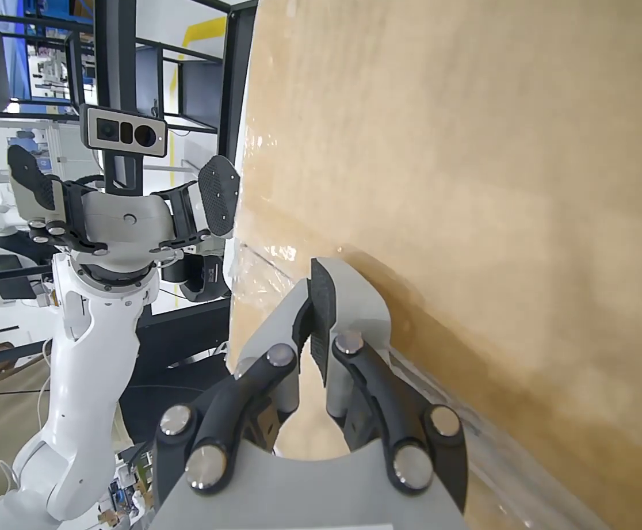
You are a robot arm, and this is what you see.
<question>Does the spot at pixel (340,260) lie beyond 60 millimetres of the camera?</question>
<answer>Yes</answer>
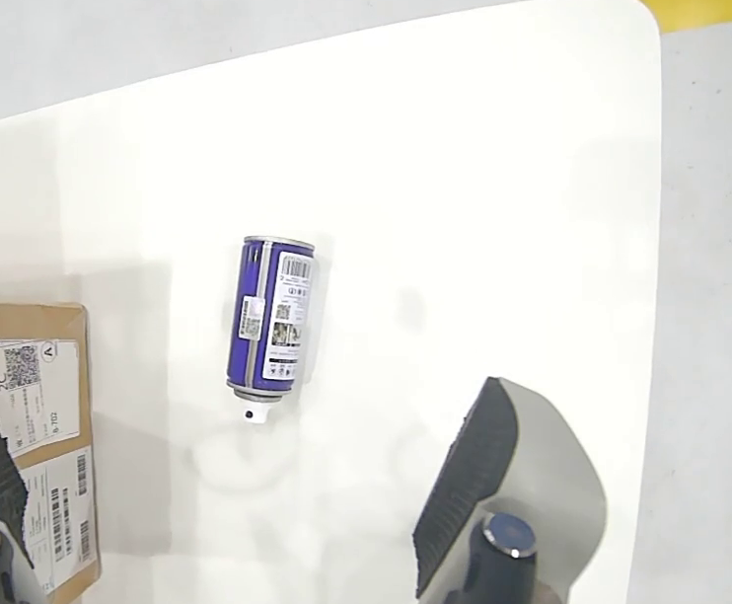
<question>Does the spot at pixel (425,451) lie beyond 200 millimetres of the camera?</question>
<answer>Yes</answer>
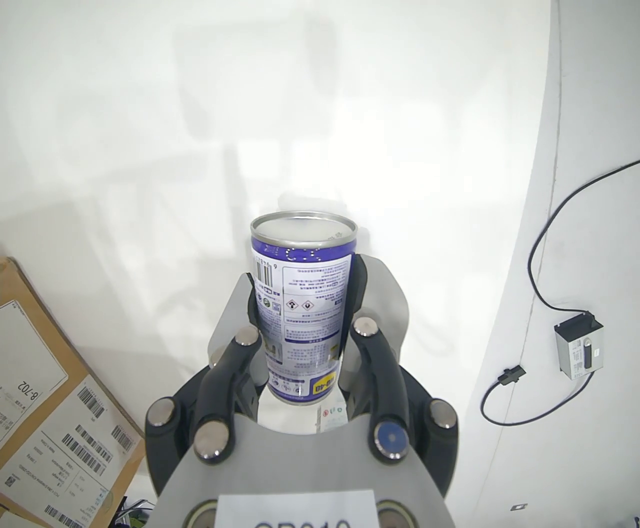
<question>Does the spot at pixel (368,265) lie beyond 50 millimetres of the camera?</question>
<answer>Yes</answer>
